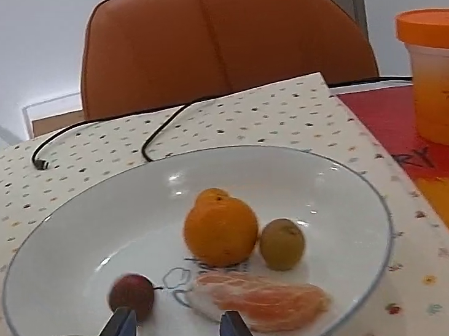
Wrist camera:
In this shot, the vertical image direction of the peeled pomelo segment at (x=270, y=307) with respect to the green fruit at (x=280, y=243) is down.
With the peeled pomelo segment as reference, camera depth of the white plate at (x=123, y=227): farther.
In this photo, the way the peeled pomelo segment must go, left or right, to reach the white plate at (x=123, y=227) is left.
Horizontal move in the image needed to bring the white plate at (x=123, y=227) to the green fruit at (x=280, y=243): right.
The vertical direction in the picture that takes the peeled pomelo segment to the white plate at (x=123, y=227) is up.
